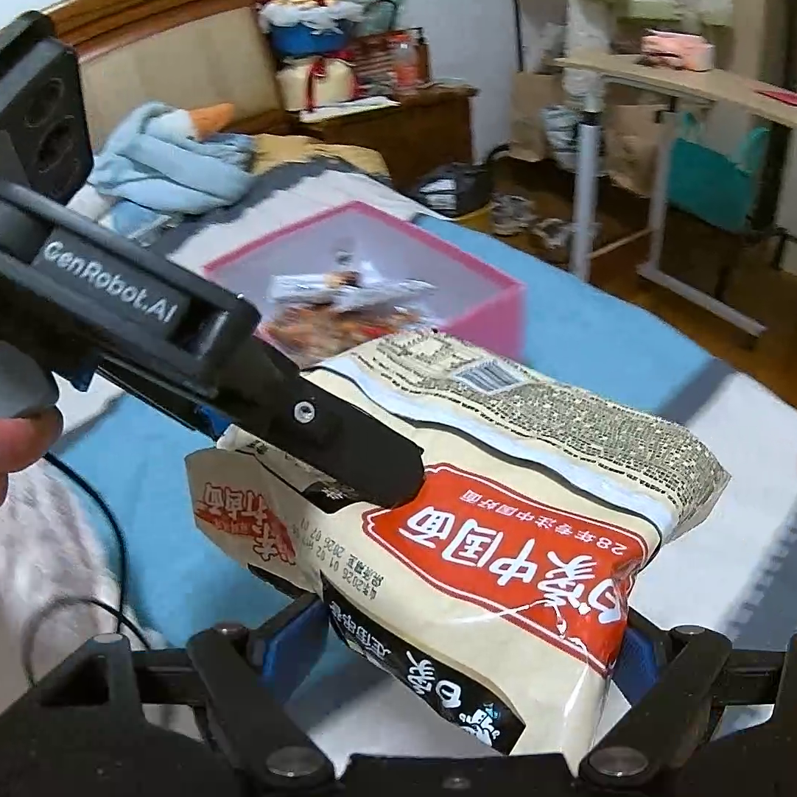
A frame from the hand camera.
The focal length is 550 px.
Pushing the red label seen at <555, 571> to the pink box seen at <469, 286> moves it, in depth from the camera, farther
In image terms, the vertical direction the pink box seen at <469, 286> must move to reach the red label seen at <555, 571> is down.
